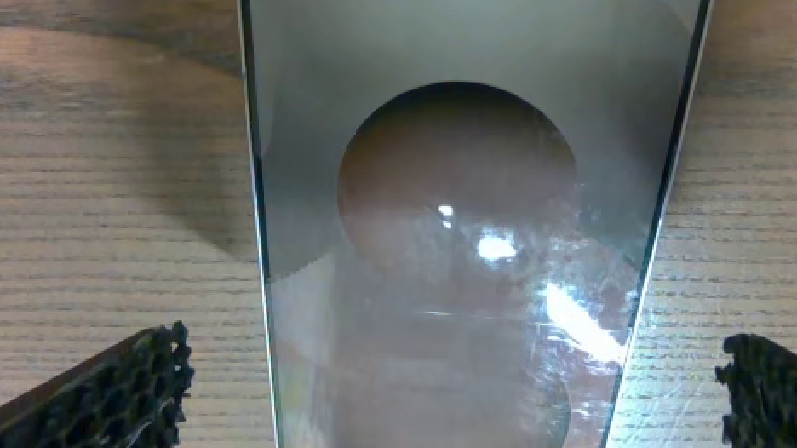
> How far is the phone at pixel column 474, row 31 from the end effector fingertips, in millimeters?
58 mm
